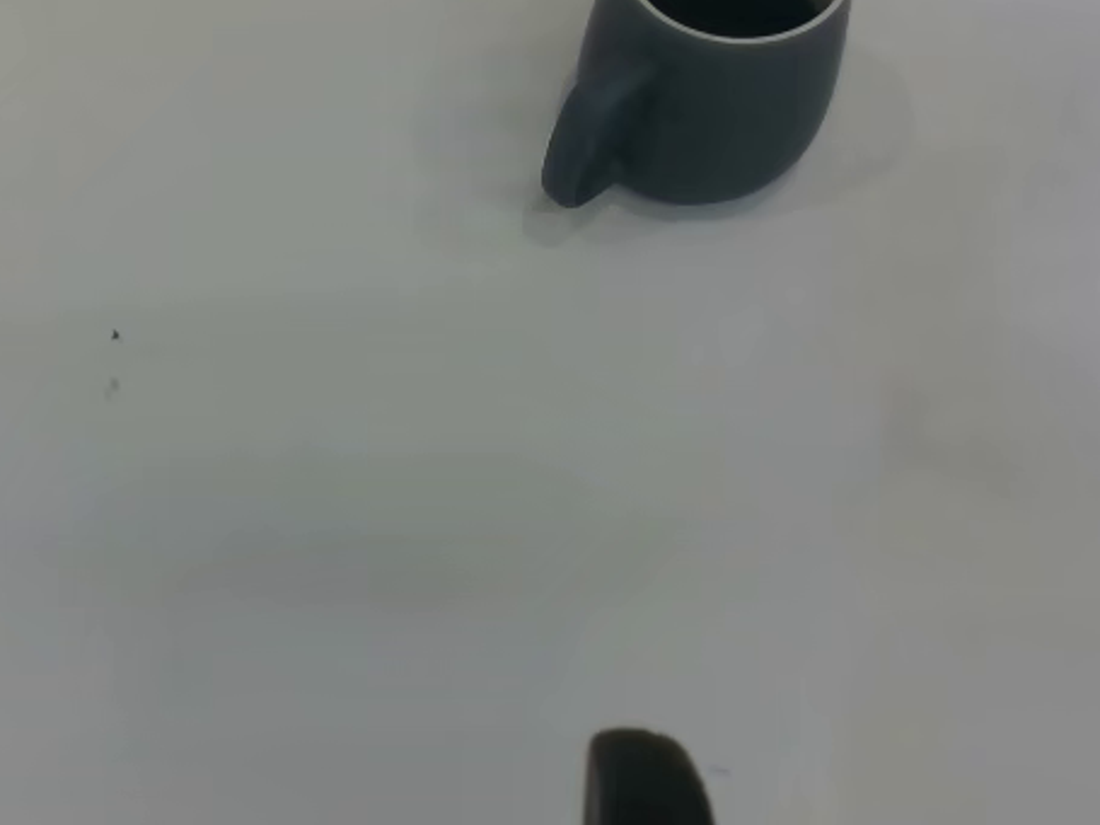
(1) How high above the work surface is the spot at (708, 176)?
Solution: Measured up from the work surface, the spot at (708, 176) is at 2.1 centimetres.
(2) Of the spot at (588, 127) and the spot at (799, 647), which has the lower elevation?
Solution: The one that's lower is the spot at (799, 647).
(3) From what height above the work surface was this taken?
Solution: The lens's height over the work surface is 46.3 centimetres.
